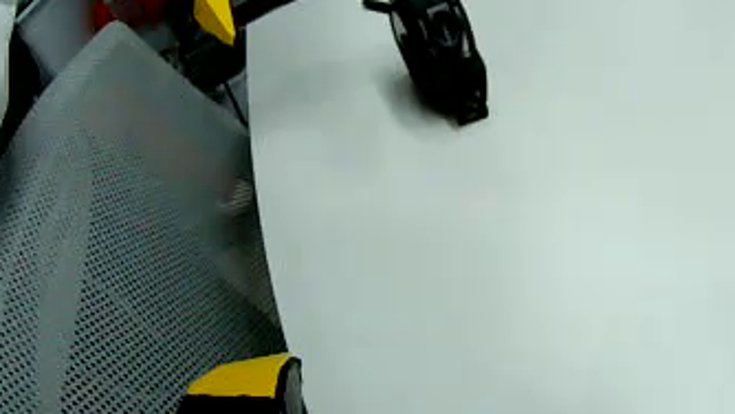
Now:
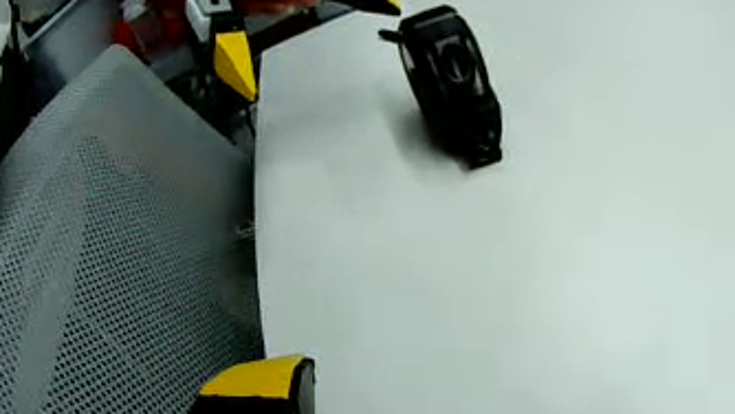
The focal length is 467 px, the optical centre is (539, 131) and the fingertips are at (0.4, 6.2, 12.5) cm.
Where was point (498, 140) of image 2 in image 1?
[485, 99]
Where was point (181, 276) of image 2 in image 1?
[188, 244]
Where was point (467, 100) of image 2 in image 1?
[456, 62]
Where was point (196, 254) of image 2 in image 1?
[202, 223]
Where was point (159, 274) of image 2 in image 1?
[168, 243]
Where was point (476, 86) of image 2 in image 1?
[464, 50]
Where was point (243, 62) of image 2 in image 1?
[222, 10]
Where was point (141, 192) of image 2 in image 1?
[145, 165]
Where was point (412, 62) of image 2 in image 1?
[403, 28]
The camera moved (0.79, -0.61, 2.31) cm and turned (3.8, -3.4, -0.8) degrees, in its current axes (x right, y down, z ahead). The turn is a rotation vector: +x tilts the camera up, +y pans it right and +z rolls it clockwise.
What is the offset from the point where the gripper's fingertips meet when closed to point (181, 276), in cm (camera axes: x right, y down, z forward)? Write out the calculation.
Same point in image 1: (188, 244)
Lens distortion: too large to triangulate
Depth by eye ≈ 20.6 cm
Right of the camera ≈ -21.1 cm
Down from the camera ≈ 8.6 cm
Offset = (right, down, depth) - fingertips = (-21.1, 8.6, 20.6) - (0.4, 6.2, 12.5) = (-21.5, 2.4, 8.1) cm
Between the fingers? no
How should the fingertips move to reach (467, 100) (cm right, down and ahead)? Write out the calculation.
Same point in image 1: (456, 62)
Lens distortion: too large to triangulate
Depth by eye ≈ 28.6 cm
Right of the camera = (x - centre x) · depth / focal length = (467 - 539) · 28.6 / 467 = -4.4 cm
Down from the camera = (y - centre y) · depth / focal length = (100 - 131) · 28.6 / 467 = -1.9 cm
Offset = (right, down, depth) - fingertips = (-4.4, -1.9, 28.6) - (0.4, 6.2, 12.5) = (-4.8, -8.1, 16.1) cm
Between the fingers? no
